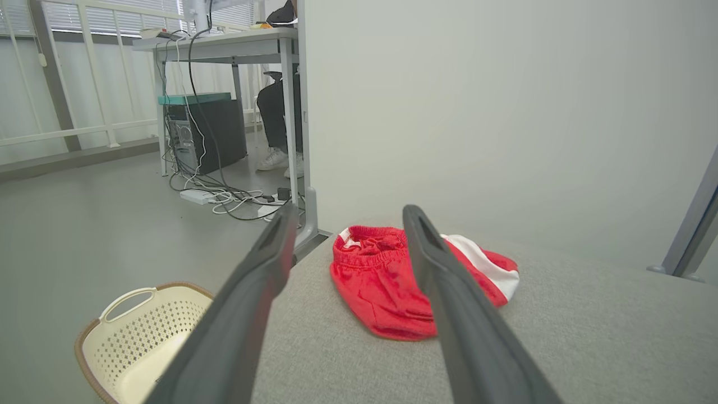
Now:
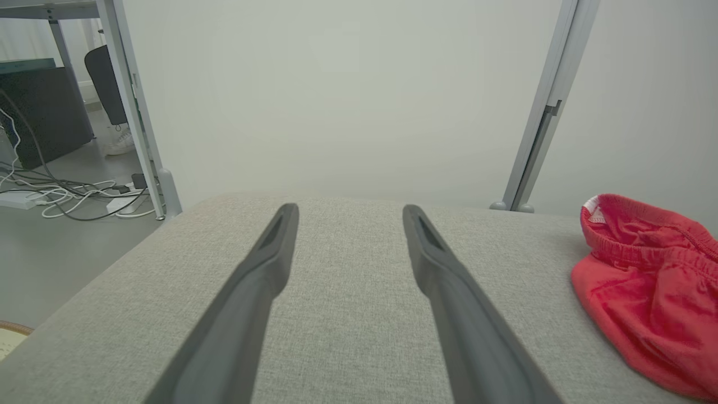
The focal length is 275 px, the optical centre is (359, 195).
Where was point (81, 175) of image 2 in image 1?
[237, 184]
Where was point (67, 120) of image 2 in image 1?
[234, 140]
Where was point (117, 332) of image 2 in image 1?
[330, 315]
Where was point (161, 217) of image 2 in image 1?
[299, 226]
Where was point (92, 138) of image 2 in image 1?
[245, 155]
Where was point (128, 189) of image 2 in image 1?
[273, 199]
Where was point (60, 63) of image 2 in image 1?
[234, 96]
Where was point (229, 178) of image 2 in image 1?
[361, 202]
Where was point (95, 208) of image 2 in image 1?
[248, 211]
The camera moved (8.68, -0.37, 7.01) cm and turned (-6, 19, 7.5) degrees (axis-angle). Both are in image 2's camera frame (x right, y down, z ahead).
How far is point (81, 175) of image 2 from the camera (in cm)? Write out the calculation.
Same point in image 1: (237, 184)
Lens distortion: too large to triangulate
Depth ≈ 128.3 cm
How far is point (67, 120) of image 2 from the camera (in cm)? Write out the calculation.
Same point in image 1: (234, 140)
Lens distortion: too large to triangulate
Depth ≈ 145.4 cm
